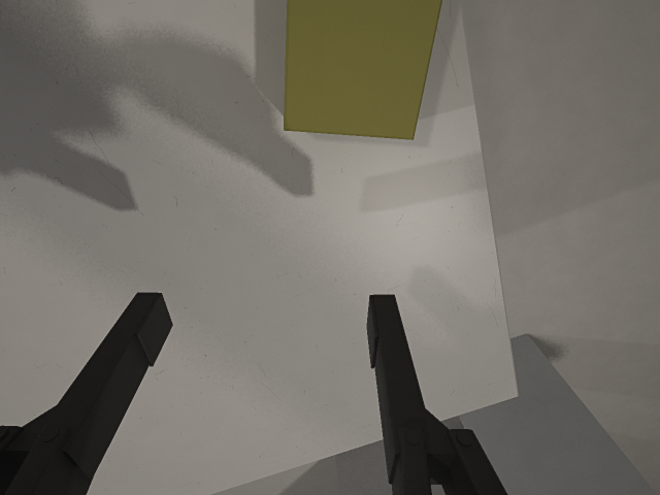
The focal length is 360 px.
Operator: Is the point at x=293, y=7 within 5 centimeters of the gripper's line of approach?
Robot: No.
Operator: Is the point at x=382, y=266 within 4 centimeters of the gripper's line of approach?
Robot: No.
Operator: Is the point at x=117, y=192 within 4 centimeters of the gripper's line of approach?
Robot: No.
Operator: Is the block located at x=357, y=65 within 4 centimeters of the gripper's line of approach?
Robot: No.
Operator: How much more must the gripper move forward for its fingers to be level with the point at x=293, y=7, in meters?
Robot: 0.048
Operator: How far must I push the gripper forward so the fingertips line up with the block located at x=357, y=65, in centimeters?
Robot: 4.9
